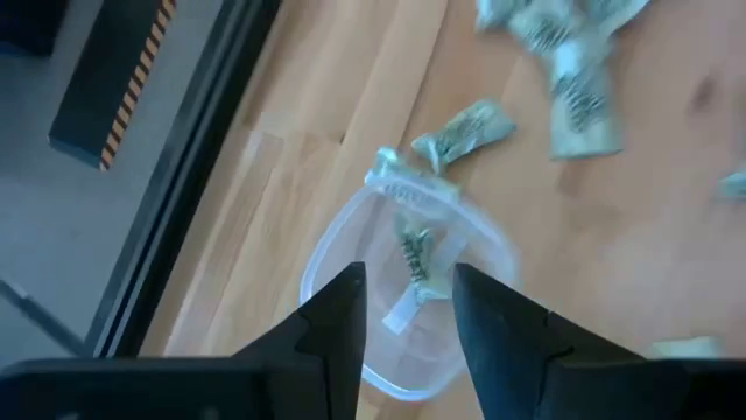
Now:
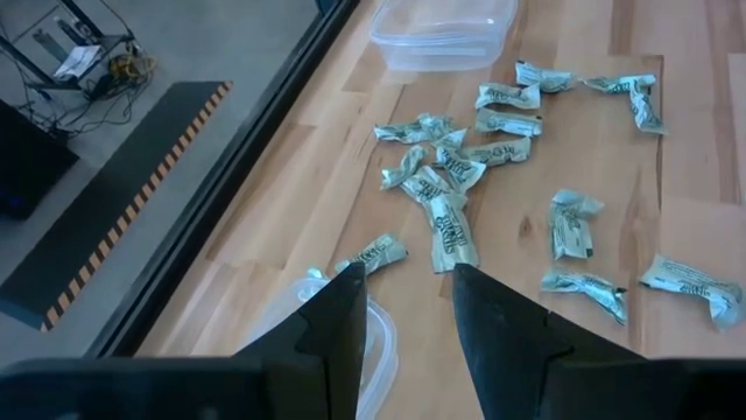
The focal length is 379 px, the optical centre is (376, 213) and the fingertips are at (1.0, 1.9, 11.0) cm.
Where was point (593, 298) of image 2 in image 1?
out of view
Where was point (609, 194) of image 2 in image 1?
out of view
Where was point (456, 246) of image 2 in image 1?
[589, 123]
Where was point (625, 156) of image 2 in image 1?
out of view
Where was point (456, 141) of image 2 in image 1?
out of view
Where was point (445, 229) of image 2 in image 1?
[573, 97]
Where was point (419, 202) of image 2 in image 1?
[533, 52]
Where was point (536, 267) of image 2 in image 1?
[715, 157]
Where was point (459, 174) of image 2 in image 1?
[603, 4]
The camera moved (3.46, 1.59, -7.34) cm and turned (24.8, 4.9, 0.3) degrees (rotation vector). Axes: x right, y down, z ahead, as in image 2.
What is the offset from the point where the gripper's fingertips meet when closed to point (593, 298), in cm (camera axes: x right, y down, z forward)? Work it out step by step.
Same point in image 1: out of view, so can't triangulate
Estimated depth ≈ 23.7 cm
Right of the camera ≈ 13.7 cm
Down from the camera ≈ 5.4 cm
From the fingertips = (right, down, depth) - fingertips = (13.7, 5.4, 23.7) - (1.0, 1.9, 11.0) = (12.7, 3.5, 12.7) cm
Would the fingertips close on that exact spot? no
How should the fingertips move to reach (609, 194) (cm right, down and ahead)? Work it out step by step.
Same point in image 1: out of view, so can't triangulate
Estimated depth ≈ 27.3 cm
Right of the camera = (x - centre x) · depth / focal length = (609 - 376) · 27.3 / 379 = 16.8 cm
Down from the camera = (y - centre y) · depth / focal length = (194 - 213) · 27.3 / 379 = -1.4 cm
From the fingertips = (right, down, depth) - fingertips = (16.8, -1.4, 27.3) - (1.0, 1.9, 11.0) = (15.8, -3.3, 16.3) cm
Would the fingertips close on that exact spot? no
